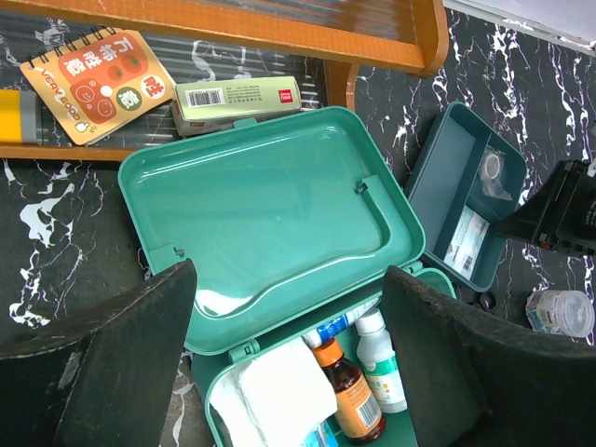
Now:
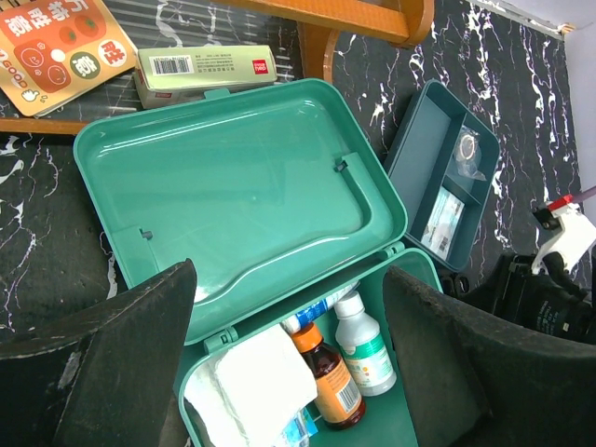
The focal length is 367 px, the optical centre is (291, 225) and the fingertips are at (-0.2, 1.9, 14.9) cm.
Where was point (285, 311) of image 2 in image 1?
[305, 325]
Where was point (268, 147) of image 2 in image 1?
[292, 170]
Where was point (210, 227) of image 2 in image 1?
[237, 246]
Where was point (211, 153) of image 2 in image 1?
[239, 176]
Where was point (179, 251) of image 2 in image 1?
[207, 268]
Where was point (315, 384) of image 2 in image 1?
[335, 398]
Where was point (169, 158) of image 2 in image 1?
[201, 182]
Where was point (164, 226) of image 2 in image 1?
[195, 244]
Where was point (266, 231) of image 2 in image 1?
[289, 250]
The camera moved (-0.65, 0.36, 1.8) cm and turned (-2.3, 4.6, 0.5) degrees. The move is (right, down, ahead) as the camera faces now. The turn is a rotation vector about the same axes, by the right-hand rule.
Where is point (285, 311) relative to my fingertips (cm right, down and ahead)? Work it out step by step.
Same point in image 1: (305, 325)
Lens distortion: small, but the parallax is too slight for a reliable depth
Estimated depth ~ 24.2 cm
Right of the camera = (x - centre x) * depth / focal length = (285 - 291) * 24.2 / 367 = -0.4 cm
Down from the camera = (y - centre y) * depth / focal length = (311 - 225) * 24.2 / 367 = 5.7 cm
Offset = (right, down, depth) - fingertips = (-0.4, 5.7, 24.2) - (-0.2, 1.9, 14.9) = (-0.2, 3.8, 9.3) cm
Between the fingers? no
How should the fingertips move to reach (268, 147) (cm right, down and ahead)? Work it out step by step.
Same point in image 1: (292, 170)
Lens distortion: small
Corrected for the turn = (292, 170) rotated by (2.3, -4.6, -0.5) degrees = (262, 155)
Shift in y = 155 - 147 = 8 px, too small to triangulate
Estimated depth ~ 30.1 cm
Right of the camera = (x - centre x) * depth / focal length = (268 - 291) * 30.1 / 367 = -1.9 cm
Down from the camera = (y - centre y) * depth / focal length = (147 - 225) * 30.1 / 367 = -6.4 cm
Offset = (right, down, depth) - fingertips = (-1.9, -6.4, 30.1) - (-0.2, 1.9, 14.9) = (-1.7, -8.3, 15.2) cm
Between the fingers? no
